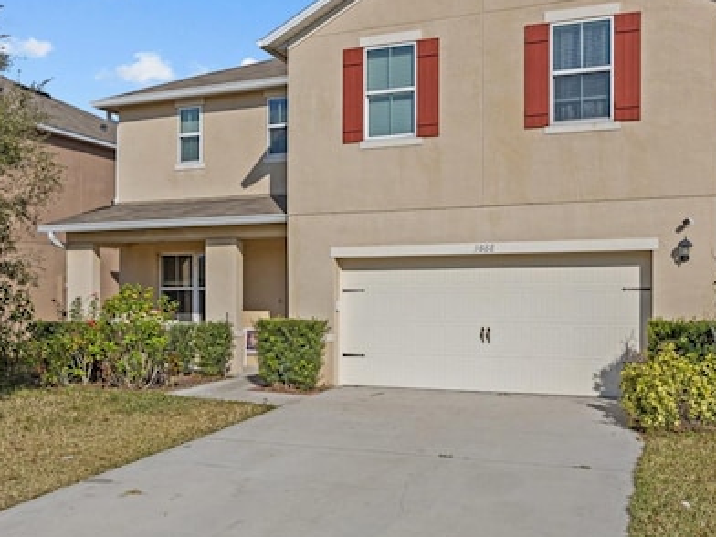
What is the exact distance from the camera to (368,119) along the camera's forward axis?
42.0 feet

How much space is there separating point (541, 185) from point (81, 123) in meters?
14.7

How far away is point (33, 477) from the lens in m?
7.03

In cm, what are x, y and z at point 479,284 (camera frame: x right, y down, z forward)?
(200, 26, 1218)

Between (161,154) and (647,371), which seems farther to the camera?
(161,154)

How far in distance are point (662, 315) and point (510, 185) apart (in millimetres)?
3016

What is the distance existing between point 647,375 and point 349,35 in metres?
7.62

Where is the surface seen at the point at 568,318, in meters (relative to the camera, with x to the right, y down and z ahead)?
(3.33, 0.80, 11.68)

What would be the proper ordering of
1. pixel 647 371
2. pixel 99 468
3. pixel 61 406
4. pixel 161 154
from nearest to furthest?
pixel 99 468
pixel 647 371
pixel 61 406
pixel 161 154

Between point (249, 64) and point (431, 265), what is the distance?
862cm

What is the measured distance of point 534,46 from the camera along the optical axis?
11.7 meters

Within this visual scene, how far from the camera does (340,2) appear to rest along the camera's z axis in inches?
511

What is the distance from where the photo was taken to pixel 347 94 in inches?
508

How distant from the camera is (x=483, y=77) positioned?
12.0 metres

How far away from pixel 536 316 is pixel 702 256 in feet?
8.50

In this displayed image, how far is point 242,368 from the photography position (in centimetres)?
1458

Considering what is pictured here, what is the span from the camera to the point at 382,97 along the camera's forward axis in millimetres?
12761

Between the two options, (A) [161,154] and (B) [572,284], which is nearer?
(B) [572,284]

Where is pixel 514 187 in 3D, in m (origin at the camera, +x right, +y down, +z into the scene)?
(2.48, -1.28, 11.79)

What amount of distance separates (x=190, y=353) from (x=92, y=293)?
339 cm

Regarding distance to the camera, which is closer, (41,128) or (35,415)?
(35,415)

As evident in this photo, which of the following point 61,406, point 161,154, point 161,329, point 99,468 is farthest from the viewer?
point 161,154

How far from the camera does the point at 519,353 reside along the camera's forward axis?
39.1ft
